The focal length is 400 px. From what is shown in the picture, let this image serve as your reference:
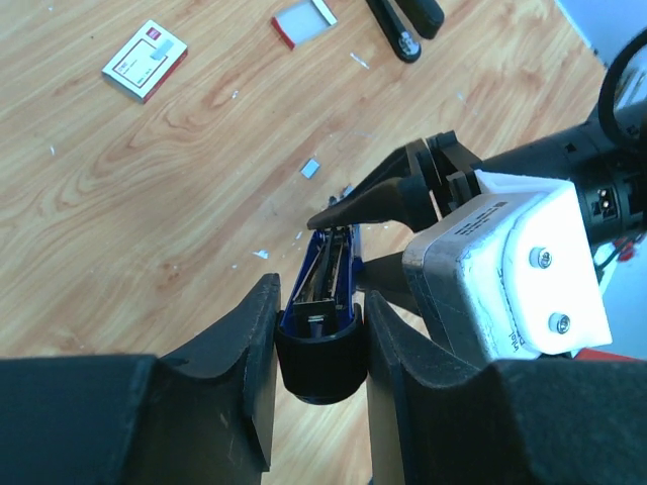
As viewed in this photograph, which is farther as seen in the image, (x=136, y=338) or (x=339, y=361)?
(x=136, y=338)

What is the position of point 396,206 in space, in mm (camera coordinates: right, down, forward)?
(29, -17, 173)

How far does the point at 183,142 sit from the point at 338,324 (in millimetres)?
297

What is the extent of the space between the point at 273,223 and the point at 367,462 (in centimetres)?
25.1

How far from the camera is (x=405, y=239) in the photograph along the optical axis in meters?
0.439

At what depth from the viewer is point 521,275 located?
0.096 meters

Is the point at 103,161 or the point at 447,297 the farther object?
the point at 103,161

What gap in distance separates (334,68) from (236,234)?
0.220 meters

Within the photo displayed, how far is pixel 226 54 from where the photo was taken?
15.37 inches

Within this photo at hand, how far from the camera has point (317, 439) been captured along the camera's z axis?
0.369 m

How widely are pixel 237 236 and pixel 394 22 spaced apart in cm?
32.1

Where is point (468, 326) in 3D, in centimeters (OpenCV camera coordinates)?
(3.6, 2.1, 10.3)

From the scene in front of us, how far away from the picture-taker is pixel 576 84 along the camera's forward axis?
1.997 feet

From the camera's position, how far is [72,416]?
0.120ft

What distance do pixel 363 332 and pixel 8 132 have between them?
0.342 meters

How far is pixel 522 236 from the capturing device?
10.0 centimetres

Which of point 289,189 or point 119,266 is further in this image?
point 289,189

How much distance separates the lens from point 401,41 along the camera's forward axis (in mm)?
469

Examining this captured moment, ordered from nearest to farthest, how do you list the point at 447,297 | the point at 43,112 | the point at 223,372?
the point at 223,372
the point at 447,297
the point at 43,112

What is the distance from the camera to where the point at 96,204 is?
1.069 ft

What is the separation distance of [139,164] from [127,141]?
2.2 centimetres

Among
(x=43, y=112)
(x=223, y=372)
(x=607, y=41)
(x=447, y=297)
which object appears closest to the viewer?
(x=223, y=372)

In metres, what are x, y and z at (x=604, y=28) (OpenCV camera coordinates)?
(0.476, -0.377, 0.678)
